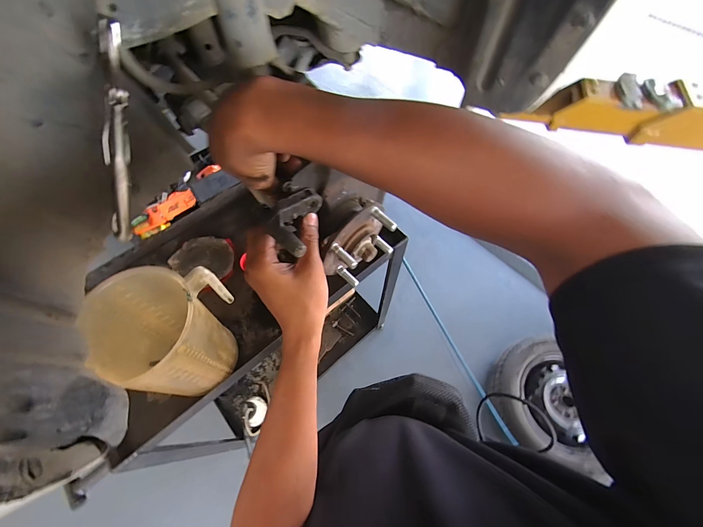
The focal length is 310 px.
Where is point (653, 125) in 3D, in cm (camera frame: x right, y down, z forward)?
(62.0, -28.2, 62.8)

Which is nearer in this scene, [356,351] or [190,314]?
[190,314]

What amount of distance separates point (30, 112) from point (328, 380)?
1.416 metres

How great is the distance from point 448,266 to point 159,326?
1270 mm

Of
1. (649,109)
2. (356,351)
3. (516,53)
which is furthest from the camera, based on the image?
(356,351)

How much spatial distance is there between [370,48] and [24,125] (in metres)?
0.580

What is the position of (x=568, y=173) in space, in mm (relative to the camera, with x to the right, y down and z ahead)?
(135, -56, 191)

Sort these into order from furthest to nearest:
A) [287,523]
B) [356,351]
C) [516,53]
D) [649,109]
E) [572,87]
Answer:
[356,351]
[572,87]
[649,109]
[516,53]
[287,523]

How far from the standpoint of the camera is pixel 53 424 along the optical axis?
26.7 cm

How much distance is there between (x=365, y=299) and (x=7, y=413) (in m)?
1.331

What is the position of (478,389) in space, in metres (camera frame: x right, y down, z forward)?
(0.485, 0.482, 1.171)

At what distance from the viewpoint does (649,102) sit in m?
0.608

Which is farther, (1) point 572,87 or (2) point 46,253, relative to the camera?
(1) point 572,87

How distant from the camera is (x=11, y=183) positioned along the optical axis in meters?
0.334

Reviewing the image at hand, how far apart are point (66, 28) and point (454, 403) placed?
0.653 m

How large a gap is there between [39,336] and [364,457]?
380mm

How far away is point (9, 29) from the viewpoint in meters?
0.268

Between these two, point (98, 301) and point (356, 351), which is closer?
point (98, 301)

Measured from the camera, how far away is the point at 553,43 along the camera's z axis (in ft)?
1.271

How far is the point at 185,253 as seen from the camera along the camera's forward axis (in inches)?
33.72

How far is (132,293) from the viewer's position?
0.569 meters

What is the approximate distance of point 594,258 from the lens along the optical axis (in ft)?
0.580

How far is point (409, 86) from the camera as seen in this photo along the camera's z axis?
2.178 feet
